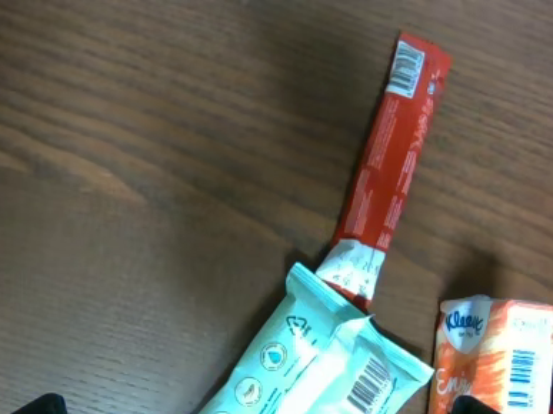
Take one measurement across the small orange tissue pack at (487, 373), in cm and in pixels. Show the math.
True span ~ 5.1 cm
Edge pixels: (435, 368), (550, 381)
Span in pixels = sqrt((550 - 435)**2 + (381 - 368)**2) = 116 px
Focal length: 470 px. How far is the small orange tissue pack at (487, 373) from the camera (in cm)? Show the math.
Depth = focal length * true span / span in pixels = 470 * 5.1 / 116 = 20.7 cm
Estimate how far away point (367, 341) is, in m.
0.224
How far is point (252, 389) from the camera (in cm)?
20.5
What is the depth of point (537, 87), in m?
0.261
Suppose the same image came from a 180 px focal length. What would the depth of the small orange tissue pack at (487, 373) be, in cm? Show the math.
Depth = focal length * true span / span in pixels = 180 * 5.1 / 116 = 7.9 cm
